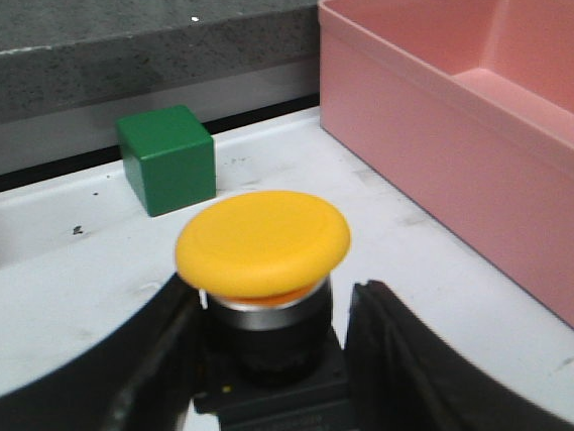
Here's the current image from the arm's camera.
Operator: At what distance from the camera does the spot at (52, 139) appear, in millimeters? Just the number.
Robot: 322
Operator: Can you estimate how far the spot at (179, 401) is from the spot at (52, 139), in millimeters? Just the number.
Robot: 276
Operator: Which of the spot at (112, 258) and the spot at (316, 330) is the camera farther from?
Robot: spot at (112, 258)
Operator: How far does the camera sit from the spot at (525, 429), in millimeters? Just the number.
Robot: 66
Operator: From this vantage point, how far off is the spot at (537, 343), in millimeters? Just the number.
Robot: 274
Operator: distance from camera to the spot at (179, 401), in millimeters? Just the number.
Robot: 95
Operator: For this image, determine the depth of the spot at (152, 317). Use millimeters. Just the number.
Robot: 95
